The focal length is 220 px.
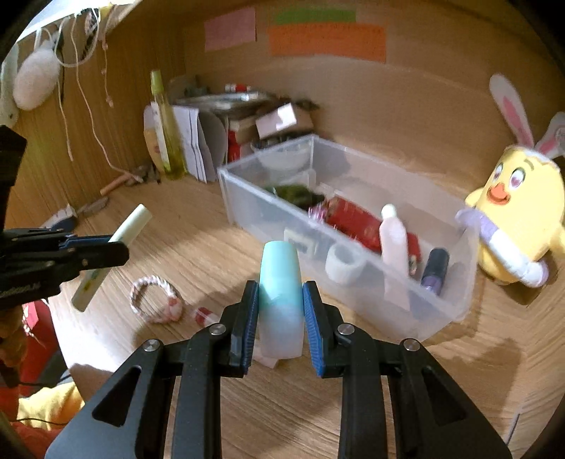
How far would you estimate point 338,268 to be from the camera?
6.49 inches

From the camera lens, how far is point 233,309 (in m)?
0.094

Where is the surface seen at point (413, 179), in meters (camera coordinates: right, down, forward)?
(0.160, -0.065, 0.218)

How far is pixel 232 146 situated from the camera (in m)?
0.350

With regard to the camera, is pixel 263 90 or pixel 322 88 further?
pixel 263 90

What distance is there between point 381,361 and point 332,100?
1.213ft

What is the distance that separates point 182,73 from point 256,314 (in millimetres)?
589

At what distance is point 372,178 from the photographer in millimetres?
263

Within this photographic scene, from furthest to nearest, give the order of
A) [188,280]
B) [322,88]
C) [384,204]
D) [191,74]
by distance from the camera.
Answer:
1. [191,74]
2. [322,88]
3. [384,204]
4. [188,280]

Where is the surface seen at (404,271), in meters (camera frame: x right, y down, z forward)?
(0.122, 0.036, 0.184)

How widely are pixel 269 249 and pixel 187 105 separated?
32.7 centimetres

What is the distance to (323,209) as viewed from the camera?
0.753ft

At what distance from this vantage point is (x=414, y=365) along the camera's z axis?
0.052 metres

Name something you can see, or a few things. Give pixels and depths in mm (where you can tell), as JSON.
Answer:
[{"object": "clear plastic bin", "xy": [388, 293]}, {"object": "mint-blue tube", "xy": [280, 282], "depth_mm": 116}, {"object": "braided bracelet", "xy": [155, 298]}, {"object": "yellow chick plush", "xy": [519, 211]}]

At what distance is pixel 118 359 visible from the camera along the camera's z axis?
13.7 centimetres

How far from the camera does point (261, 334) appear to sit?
0.108 metres

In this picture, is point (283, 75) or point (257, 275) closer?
point (257, 275)

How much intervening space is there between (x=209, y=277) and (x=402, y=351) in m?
0.192
